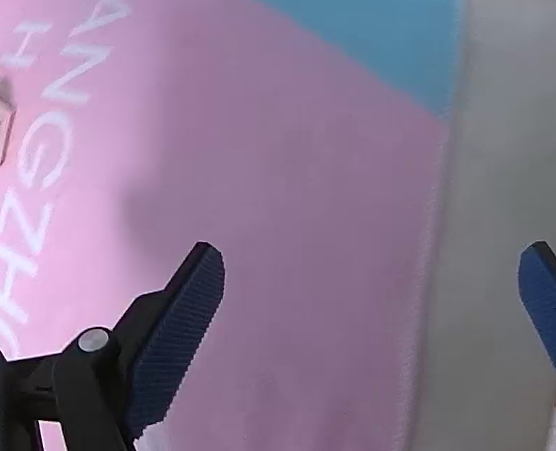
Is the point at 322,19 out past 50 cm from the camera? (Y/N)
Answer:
N
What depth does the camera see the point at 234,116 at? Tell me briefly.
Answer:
21.1 cm from the camera.
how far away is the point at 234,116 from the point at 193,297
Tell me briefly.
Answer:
Approximately 12.7 cm.
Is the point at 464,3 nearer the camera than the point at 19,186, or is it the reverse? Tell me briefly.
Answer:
The point at 464,3, I think.
